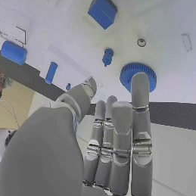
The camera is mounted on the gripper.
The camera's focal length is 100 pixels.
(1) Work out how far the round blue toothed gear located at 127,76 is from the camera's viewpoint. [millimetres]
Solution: About 164 mm
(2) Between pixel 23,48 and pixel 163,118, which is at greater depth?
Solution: Pixel 163,118
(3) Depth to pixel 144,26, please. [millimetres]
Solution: About 100 mm
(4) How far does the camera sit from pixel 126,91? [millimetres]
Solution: About 230 mm
